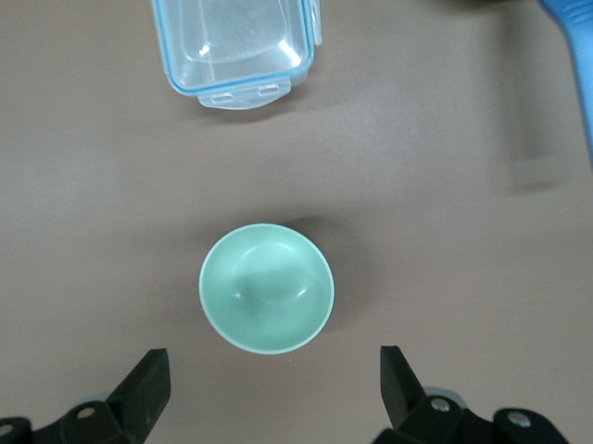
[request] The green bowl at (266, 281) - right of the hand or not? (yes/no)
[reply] No
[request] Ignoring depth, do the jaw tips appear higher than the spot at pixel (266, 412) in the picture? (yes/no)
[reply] Yes.
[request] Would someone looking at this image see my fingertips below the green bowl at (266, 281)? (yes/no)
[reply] Yes.
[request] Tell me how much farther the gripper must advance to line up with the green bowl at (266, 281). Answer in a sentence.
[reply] The green bowl at (266, 281) lies ahead of the gripper tips, along the gripper axis, by 9.3 inches.
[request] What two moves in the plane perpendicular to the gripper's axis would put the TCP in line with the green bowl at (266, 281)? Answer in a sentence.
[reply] The alignment correction needed for the green bowl at (266, 281) in the end effector's frame is 0.9 inches left and 1.3 inches down.
